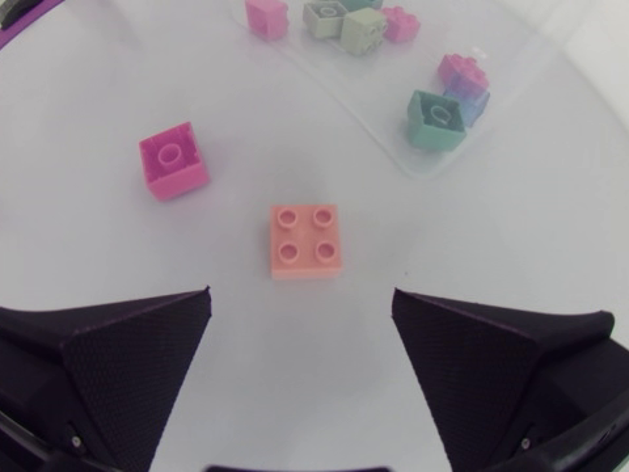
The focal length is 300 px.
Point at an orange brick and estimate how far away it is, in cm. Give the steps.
Location: (305, 239)
Edges: (305, 205), (305, 277)
Apparent span = 277 − 205 = 72 px
Physical span ≈ 3.3 cm
Depth = focal length × physical span ÷ apparent span = 300 × 3.3 ÷ 72 = 13.8 cm
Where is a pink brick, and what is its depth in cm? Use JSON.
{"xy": [174, 161], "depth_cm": 14.0}
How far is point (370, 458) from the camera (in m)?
0.111
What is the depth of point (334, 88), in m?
0.195
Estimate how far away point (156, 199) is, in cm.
15.4
